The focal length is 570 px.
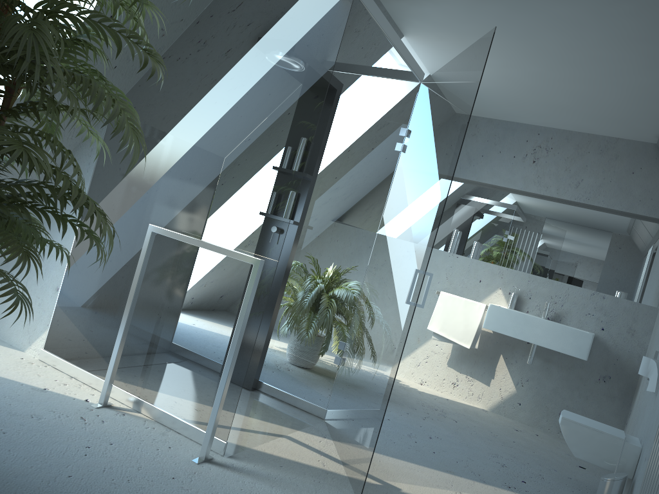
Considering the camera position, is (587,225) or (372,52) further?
(587,225)

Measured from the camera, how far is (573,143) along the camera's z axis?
485cm

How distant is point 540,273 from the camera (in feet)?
16.3

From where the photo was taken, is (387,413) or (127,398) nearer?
(127,398)

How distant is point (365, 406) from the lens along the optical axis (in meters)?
2.63

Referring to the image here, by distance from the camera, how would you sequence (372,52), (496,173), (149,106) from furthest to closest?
1. (496,173)
2. (372,52)
3. (149,106)

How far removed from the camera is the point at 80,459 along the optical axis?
207cm

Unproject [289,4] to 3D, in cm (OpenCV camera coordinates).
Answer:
(-18, -109, 257)

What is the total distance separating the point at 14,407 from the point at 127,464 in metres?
0.59

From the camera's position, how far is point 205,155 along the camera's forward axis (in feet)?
8.77

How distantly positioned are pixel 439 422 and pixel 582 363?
145 centimetres

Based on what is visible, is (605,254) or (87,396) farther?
(605,254)

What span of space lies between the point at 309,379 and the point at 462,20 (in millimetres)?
2334

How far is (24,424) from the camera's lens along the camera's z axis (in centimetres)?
222

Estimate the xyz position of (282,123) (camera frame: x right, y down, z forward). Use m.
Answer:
(-0.21, -0.54, 2.51)

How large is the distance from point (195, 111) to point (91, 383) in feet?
4.67

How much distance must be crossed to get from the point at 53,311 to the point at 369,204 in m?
1.82

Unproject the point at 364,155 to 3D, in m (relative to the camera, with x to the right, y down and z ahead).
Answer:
(0.21, -0.55, 3.44)

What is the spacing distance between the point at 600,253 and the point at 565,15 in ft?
7.92

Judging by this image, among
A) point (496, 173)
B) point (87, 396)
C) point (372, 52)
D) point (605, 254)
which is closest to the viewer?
point (87, 396)

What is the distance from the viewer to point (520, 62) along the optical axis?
3.77 meters

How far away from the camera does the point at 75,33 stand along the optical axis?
174 centimetres

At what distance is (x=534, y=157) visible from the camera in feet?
16.3
